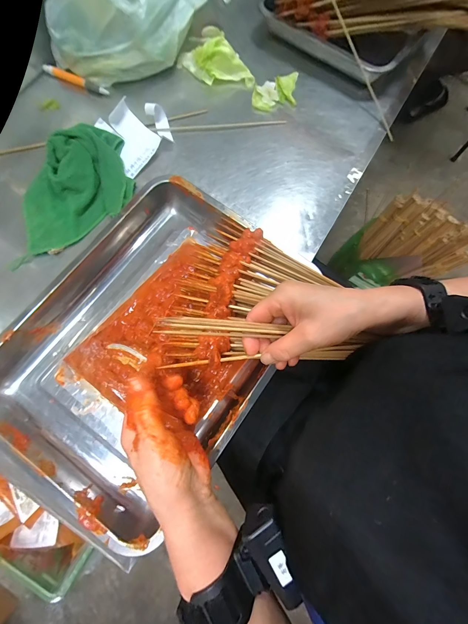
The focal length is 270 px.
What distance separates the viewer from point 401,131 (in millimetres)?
1205

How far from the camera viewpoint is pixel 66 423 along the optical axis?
33.9cm

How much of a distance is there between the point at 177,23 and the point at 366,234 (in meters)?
0.678

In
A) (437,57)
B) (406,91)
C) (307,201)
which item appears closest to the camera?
(307,201)

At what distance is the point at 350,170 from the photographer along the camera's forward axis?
461mm

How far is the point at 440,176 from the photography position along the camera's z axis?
1.205 metres

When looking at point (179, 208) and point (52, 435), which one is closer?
point (52, 435)

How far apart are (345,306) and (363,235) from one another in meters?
0.718

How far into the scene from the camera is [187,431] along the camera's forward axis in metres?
0.273

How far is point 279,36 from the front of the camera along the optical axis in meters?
0.534

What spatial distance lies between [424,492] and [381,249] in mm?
797

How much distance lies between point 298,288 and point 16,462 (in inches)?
13.54

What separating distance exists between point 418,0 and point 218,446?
757 mm

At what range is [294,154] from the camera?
0.462 metres

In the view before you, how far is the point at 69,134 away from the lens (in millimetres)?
404

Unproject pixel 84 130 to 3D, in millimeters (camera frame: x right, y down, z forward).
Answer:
(-230, -281, 415)

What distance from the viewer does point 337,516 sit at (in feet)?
0.543

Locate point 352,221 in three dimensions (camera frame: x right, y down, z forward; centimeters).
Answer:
(51.8, -39.5, 117.1)

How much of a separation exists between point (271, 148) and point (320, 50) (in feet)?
0.772

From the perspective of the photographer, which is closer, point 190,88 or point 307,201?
point 307,201

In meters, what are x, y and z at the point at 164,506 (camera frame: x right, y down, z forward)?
(-0.054, 0.151, 0.208)

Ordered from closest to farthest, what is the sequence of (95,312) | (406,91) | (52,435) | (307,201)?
(52,435)
(95,312)
(307,201)
(406,91)

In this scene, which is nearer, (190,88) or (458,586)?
(458,586)
